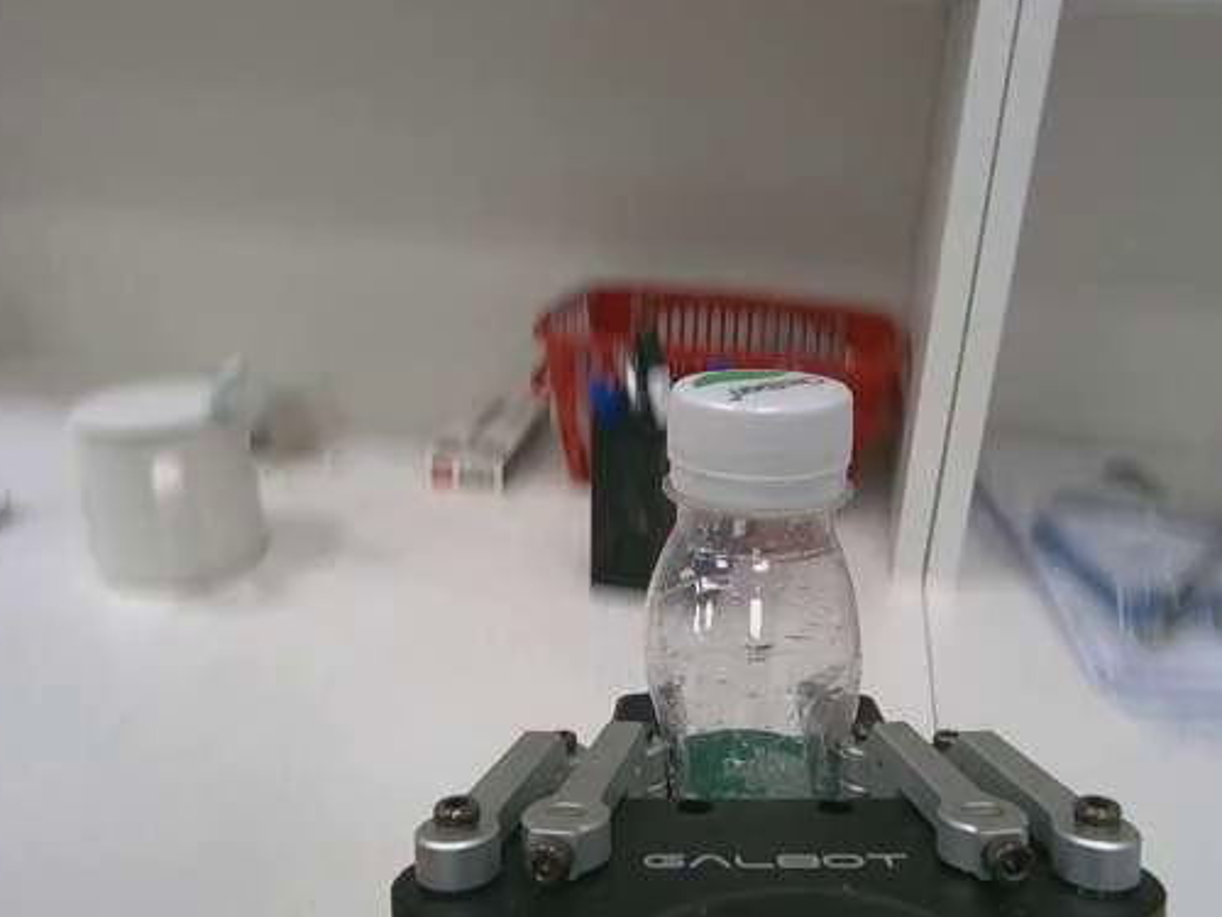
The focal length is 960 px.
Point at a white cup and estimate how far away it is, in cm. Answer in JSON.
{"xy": [164, 470], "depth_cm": 49.2}
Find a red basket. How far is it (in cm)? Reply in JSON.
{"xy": [709, 328], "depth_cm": 75.9}
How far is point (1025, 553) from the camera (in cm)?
57.2
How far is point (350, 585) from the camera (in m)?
0.515
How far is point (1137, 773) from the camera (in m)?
0.408
